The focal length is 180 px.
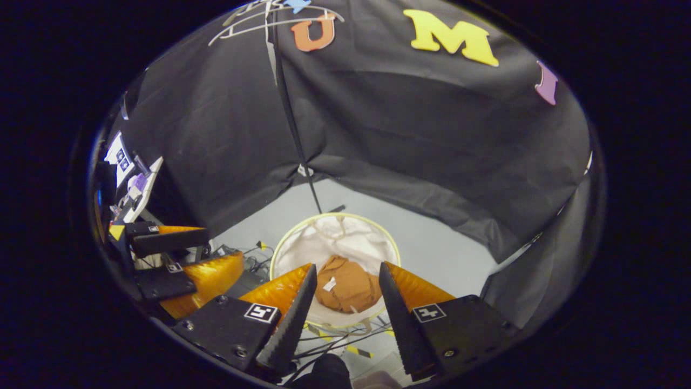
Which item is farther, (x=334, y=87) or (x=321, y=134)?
(x=321, y=134)

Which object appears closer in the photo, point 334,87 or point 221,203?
point 334,87

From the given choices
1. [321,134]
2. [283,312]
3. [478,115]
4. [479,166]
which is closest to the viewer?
[283,312]

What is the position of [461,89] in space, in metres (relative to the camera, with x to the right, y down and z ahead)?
(0.418, -0.451, 0.401)

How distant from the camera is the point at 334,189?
106.1cm

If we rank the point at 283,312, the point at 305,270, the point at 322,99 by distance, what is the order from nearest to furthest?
the point at 283,312 < the point at 305,270 < the point at 322,99

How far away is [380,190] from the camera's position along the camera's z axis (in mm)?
960

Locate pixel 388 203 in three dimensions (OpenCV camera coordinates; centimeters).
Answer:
(22.9, 3.3, 92.3)

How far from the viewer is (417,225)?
0.797m

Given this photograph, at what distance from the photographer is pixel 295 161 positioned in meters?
1.048

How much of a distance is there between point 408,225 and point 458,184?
1.142ft

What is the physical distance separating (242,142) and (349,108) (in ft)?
2.248

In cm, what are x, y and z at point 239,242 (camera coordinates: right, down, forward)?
(-66.5, 31.1, 89.4)

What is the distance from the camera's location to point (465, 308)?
0.058 meters

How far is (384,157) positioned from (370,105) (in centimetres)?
32.0

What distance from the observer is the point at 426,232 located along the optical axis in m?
0.760

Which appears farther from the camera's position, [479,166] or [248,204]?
[248,204]

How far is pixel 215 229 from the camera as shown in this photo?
0.958 m

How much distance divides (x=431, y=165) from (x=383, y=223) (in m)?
0.407

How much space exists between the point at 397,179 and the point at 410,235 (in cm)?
34.8

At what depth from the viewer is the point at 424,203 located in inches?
33.52

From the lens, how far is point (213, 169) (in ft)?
2.910

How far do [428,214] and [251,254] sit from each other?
1021 mm
